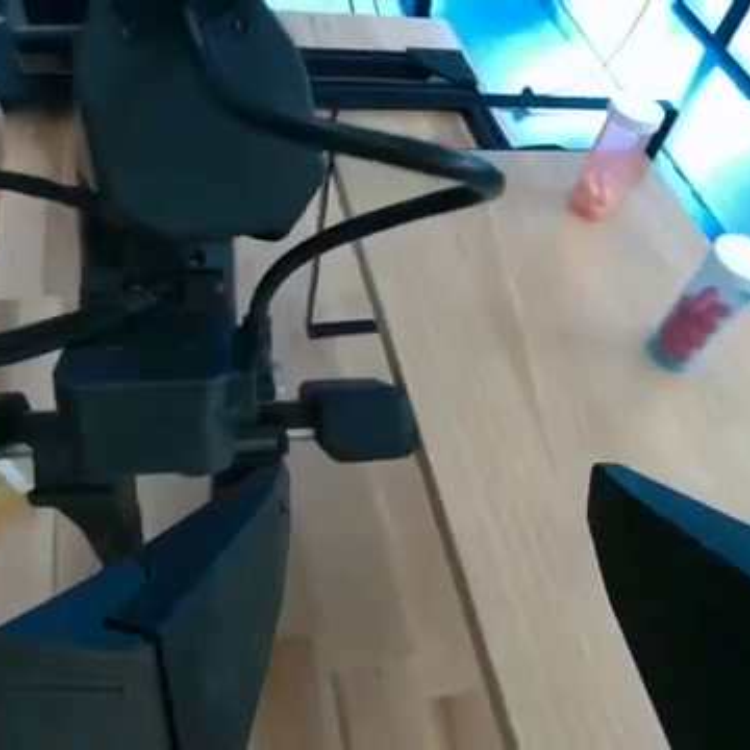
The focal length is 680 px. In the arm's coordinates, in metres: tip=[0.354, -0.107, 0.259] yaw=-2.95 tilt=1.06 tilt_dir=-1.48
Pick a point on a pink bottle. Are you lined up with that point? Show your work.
Pink bottle: at (615, 165)
Where the gripper would land, going straight down: below the picture
Error right in the picture ≈ 0.121 m
Error up in the picture ≈ 0.251 m
Picture right, in the arm's axes = (cos(yaw), sin(yaw)) = (cos(-2.95), sin(-2.95)) = (-0.982, -0.190)
Picture up, in the arm's axes = (-sin(yaw), cos(yaw)) = (0.190, -0.982)
Move = error right · picture right + error up · picture up = 0.121 · (-0.982, -0.190) + 0.251 · (0.190, -0.982) = (-0.071, -0.269) m
New position = tip + move = (0.354, -0.107) + (-0.071, -0.269) = (0.283, -0.376) m
Length of the move = √((-0.071)² + (-0.269)²) = 0.278 m
Lined up (within 0.02 m)? 0.278 ≥ 0.02, so no
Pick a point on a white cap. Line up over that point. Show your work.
White cap: at (740, 253)
Where the gripper would land, going straight down: below the picture
Error right in the picture ≈ 0.141 m
Error up in the picture ≈ 0.154 m
Picture right, in the arm's axes = (cos(yaw), sin(yaw)) = (cos(-2.95), sin(-2.95)) = (-0.982, -0.190)
Picture up, in the arm's axes = (-sin(yaw), cos(yaw)) = (0.190, -0.982)
Move = error right · picture right + error up · picture up = 0.141 · (-0.982, -0.190) + 0.154 · (0.190, -0.982) = (-0.109, -0.178) m
New position = tip + move = (0.354, -0.107) + (-0.109, -0.178) = (0.245, -0.285) m
Length of the move = √((-0.109)² + (-0.178)²) = 0.209 m
Lined up before the move (within 0.02 m)? 0.209 ≥ 0.02, so no
